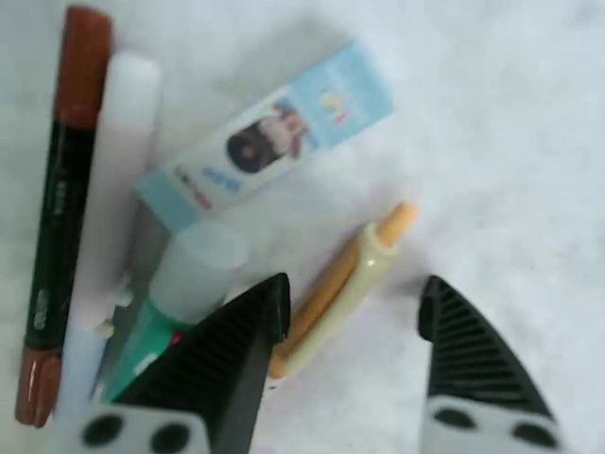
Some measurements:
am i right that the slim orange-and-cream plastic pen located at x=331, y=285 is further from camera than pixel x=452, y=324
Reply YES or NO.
YES.
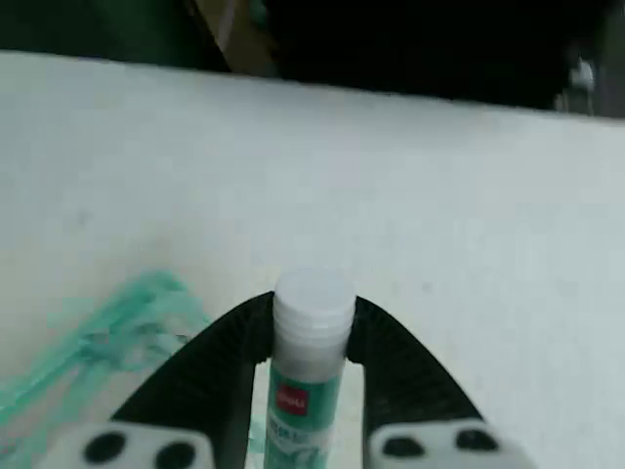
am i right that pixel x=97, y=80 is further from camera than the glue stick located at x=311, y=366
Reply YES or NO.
YES.
